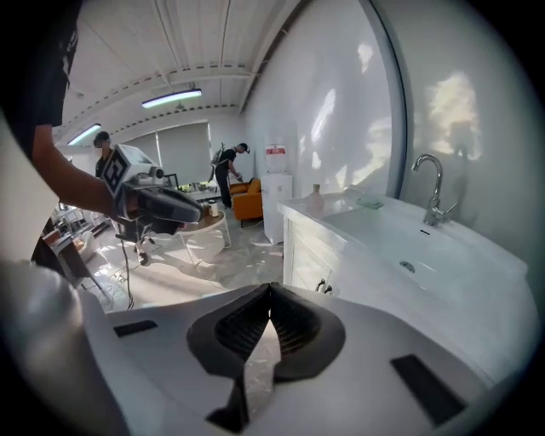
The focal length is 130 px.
Question: Range to point (333, 185) (mm)? Tell me briefly.
Answer: 884 millimeters from the camera.

Question: Range to point (323, 232) (mm)? Tell me briefly.
Answer: 342 millimeters from the camera.

Question: Range to point (180, 134) (mm)? Tell me briefly.
Answer: 3136 millimeters from the camera.

Question: Range to point (217, 108) (mm)? Tell me briefly.
Answer: 3160 millimeters from the camera.

Question: Range to point (316, 165) (mm)? Tell me briefly.
Answer: 1019 millimeters from the camera.

Question: Range to point (295, 212) (mm)? Tell me briefly.
Answer: 454 millimeters from the camera.

Question: How far away from the viewer does point (356, 273) sit (mm)? Tell me briefly.
Answer: Approximately 273 millimeters.

Question: What's the length of the vector from point (333, 185) to point (316, 165) (mm)? Tell me briefly.
Answer: Around 256 millimeters.

